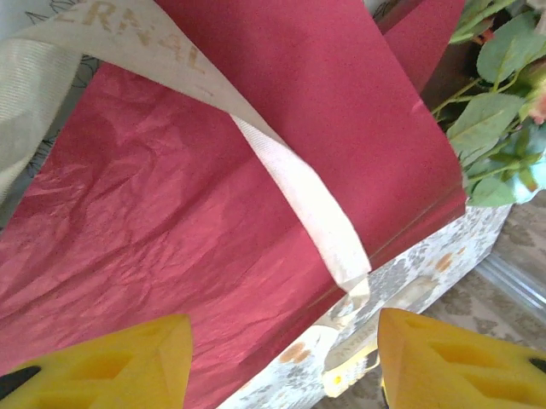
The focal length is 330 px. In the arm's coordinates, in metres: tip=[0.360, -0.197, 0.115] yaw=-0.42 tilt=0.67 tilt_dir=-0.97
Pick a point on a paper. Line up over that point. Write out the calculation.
Paper: at (171, 222)
Spot straight below the gripper: (175, 180)
Offset right in the picture ≈ -0.008 m
Offset up in the picture ≈ -0.020 m
Picture right, in the arm's axes = (cos(yaw), sin(yaw)) = (cos(-0.42), sin(-0.42)) = (0.913, -0.408)
Picture up, in the arm's axes = (-sin(yaw), cos(yaw)) = (0.408, 0.913)
Move = offset right × picture right + offset up × picture up = -0.008 × (0.913, -0.408) + (-0.020) × (0.408, 0.913) = (-0.015, -0.015) m
Target = tip + move = (0.360, -0.197) + (-0.015, -0.015) = (0.345, -0.212) m
Distance to move = √((-0.015)² + (-0.015)²) = 0.021 m
Already lined up (within 0.02 m)? 0.021 ≥ 0.02, so no
